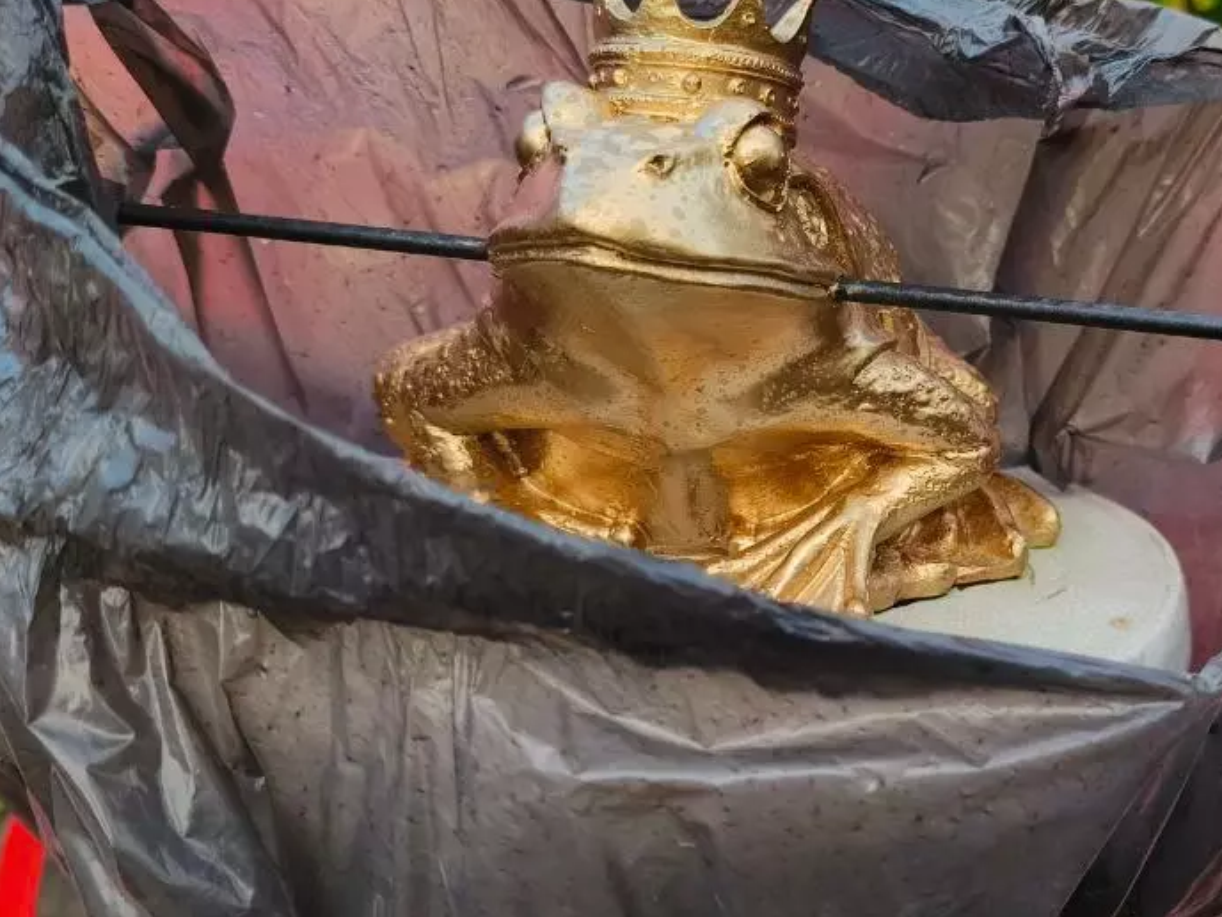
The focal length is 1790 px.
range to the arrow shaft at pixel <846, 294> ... 85.3 centimetres
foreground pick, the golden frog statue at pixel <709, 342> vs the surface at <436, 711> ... The surface at <436, 711>
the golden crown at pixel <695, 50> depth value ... 85.7 centimetres
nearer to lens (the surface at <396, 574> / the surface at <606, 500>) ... The surface at <396, 574>
